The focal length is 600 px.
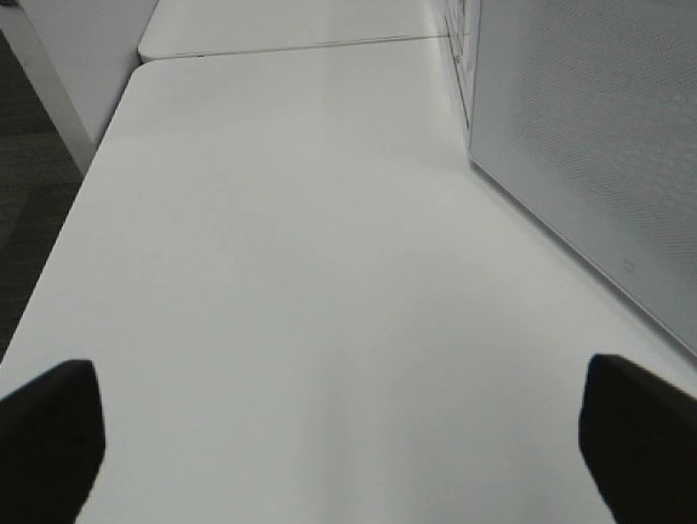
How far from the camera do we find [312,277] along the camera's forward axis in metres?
0.465

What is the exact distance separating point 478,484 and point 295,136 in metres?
0.366

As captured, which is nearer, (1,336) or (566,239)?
(566,239)

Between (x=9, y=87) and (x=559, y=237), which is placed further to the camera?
(x=9, y=87)

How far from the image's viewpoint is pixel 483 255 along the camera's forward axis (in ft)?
1.521

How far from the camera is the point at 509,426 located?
373 mm

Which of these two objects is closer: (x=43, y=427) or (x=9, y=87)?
(x=43, y=427)

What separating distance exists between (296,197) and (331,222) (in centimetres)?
4.7

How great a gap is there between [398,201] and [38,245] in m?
1.345

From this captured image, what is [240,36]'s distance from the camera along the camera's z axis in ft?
2.362

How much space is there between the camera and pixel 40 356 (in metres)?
0.440

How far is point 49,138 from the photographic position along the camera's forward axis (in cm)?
186.0

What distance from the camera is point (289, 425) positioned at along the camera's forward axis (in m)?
0.385

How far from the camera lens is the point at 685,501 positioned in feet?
0.302

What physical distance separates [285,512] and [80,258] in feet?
0.927

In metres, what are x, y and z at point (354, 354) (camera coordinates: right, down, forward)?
(0.004, 0.064, 0.416)

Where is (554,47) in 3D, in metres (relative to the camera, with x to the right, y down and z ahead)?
(0.129, -0.134, 0.374)

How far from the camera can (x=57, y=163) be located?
177.6 centimetres

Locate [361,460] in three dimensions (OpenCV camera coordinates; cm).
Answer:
(0.8, 11.9, 36.6)

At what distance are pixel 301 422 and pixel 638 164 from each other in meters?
0.258

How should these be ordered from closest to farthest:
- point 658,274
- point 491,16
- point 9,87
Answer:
point 658,274 < point 491,16 < point 9,87

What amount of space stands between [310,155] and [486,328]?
24.3 centimetres

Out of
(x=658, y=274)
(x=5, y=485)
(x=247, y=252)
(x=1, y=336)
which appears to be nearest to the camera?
(x=5, y=485)
